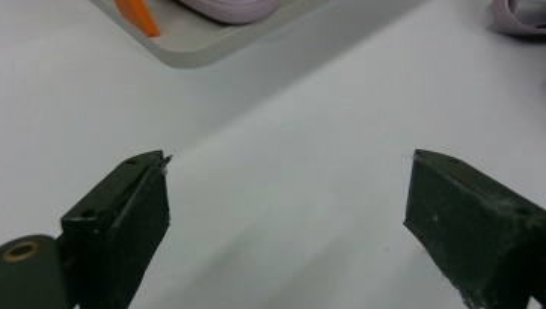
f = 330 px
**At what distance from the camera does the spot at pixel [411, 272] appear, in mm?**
around 124 mm

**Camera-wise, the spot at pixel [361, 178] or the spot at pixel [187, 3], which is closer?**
the spot at pixel [361, 178]

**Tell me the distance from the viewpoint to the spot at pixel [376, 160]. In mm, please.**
around 156 mm

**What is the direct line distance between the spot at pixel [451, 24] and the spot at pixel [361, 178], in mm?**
around 156 mm

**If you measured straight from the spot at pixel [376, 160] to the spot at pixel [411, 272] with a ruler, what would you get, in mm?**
around 52 mm

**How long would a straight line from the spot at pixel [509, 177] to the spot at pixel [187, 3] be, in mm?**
around 204 mm

